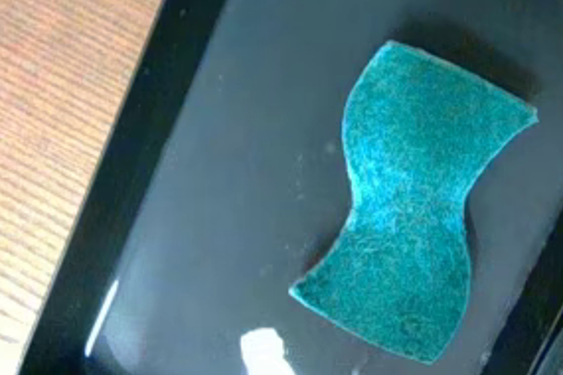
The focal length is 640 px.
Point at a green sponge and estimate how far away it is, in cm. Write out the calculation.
Location: (431, 123)
Edges: (357, 335), (458, 67)
Apparent size = sqrt((458 - 357)**2 + (335 - 67)**2) = 286 px
Actual size ~ 11.4 cm
Distance from the camera = focal length * actual size / apparent size = 640 * 11.4 / 286 = 25.5 cm
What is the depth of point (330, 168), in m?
0.283
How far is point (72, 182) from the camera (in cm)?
29.2
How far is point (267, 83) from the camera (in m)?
0.281
